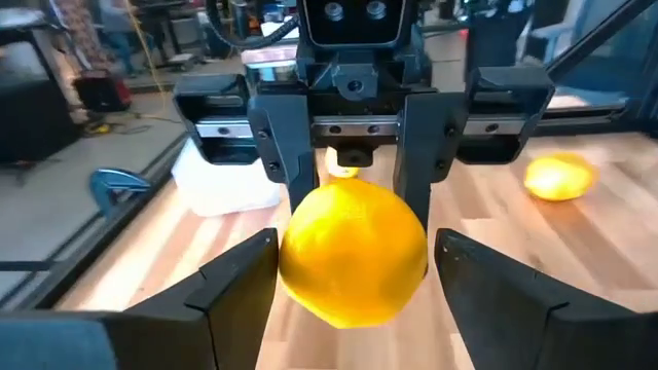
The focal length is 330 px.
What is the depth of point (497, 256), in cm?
8.3
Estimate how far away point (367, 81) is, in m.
0.16
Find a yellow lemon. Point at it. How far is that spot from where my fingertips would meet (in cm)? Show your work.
Where the fingertips would meet: pixel (362, 245), depth: about 11.0 cm
Yellow lemon: pixel (353, 261), depth: about 9.3 cm
Ahead = object depth - fingertip depth = 9.3 - 11.0 = -1.7 cm
Right of the fingertips: about -0.4 cm
Down from the fingertips: about 0.2 cm
Total distance = sqrt(ahead^2 + right^2 + down^2) = sqrt((-1.7)^2 + (-0.4)^2 + 0.2^2) = 1.8 cm
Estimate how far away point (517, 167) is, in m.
0.46
